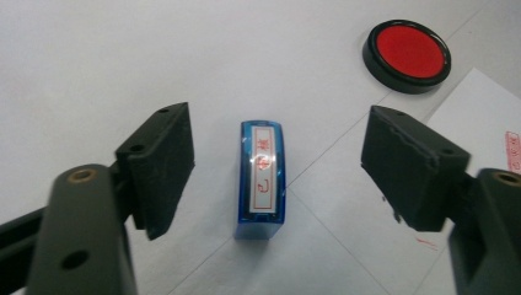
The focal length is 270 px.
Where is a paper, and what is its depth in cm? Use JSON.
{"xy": [476, 119], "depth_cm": 20.4}
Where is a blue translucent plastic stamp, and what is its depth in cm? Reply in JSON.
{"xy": [263, 166], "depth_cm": 11.1}
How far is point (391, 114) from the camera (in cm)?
9.9
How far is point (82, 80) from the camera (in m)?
0.184
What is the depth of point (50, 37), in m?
0.196
